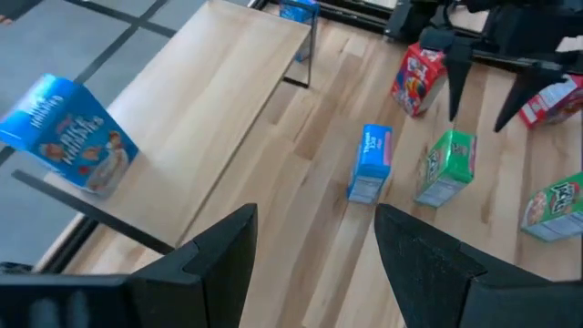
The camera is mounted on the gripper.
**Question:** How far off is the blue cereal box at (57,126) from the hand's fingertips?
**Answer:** About 10.9 in

